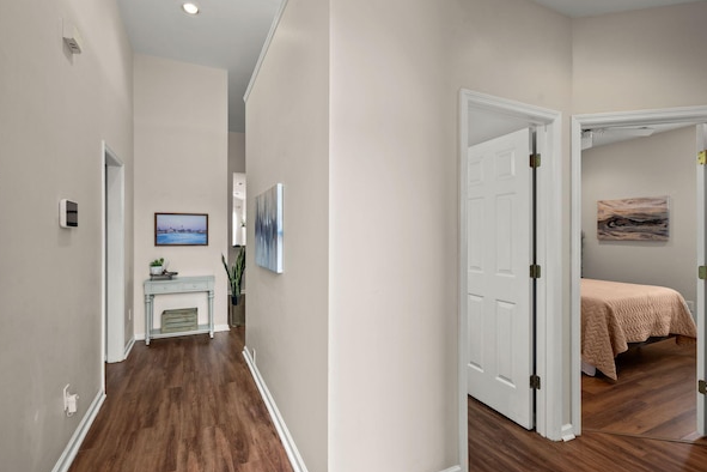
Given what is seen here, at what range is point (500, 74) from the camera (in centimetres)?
210

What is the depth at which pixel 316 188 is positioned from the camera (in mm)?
1760

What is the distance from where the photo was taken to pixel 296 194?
6.83ft

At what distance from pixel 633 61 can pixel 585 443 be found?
2.40 metres

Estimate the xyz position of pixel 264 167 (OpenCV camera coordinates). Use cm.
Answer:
(-70, -54, 296)

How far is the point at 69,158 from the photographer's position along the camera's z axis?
2.26m

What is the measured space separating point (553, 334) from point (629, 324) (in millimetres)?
1935

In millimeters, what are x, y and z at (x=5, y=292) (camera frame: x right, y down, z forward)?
(-1368, 223, 1505)

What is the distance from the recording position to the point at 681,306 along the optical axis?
3932mm

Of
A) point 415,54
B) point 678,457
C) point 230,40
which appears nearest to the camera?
point 415,54

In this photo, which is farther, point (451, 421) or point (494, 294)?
point (494, 294)

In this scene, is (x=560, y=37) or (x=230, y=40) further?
(x=230, y=40)

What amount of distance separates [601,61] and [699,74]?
55cm

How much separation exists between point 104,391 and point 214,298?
80.7 inches

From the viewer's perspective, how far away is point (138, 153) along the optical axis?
15.4 ft

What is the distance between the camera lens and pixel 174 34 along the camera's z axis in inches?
168

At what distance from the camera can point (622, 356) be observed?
398cm

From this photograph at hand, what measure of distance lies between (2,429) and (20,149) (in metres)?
1.13

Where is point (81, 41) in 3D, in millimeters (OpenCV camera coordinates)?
(-1721, -1233, 2410)

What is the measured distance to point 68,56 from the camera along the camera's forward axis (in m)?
2.22

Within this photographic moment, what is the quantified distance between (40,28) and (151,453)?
92.2 inches

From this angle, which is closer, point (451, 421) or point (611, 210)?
point (451, 421)

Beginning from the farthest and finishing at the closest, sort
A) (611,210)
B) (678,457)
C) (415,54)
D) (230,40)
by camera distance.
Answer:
(611,210) → (230,40) → (678,457) → (415,54)
